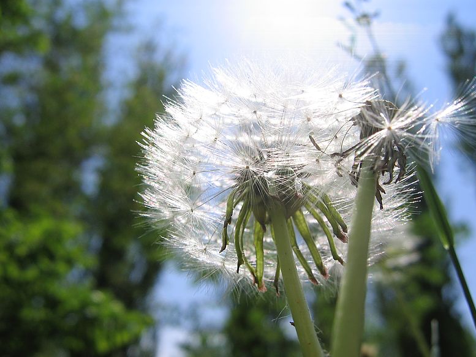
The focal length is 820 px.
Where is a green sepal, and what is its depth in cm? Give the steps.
Location: (239, 231)
Edges: (237, 272), (247, 196)
Size in the image = √((247 - 237)² + (272 - 196)²) = 77 px
Physical size ≈ 1.3 cm
Distance from the camera = focal length × physical size / size in the image = 820 × 1.3 / 77 = 13.8 cm
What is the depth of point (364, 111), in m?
0.130
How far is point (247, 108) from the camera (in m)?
0.149
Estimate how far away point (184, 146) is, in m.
0.151
